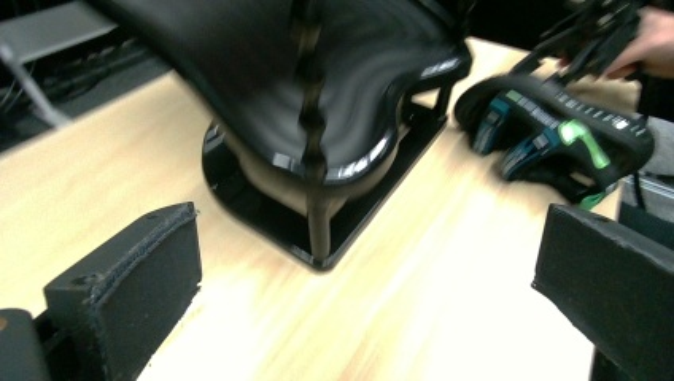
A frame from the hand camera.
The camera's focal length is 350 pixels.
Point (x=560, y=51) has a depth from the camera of 17.5 inches.
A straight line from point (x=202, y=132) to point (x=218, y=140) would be 3.1 inches long.
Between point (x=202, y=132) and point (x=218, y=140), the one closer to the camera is point (x=218, y=140).
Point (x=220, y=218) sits 13.4 inches from the camera.
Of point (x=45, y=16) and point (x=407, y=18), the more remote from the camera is point (x=45, y=16).
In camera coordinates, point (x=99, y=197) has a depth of 14.1 inches.
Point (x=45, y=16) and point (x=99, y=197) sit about 62.4 inches from each other.
